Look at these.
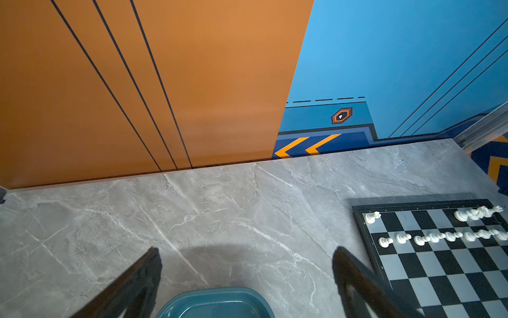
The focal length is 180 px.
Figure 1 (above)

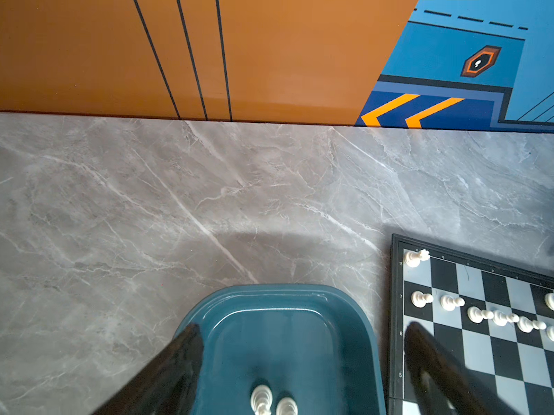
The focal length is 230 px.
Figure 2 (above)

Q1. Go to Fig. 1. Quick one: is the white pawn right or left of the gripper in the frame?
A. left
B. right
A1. B. right

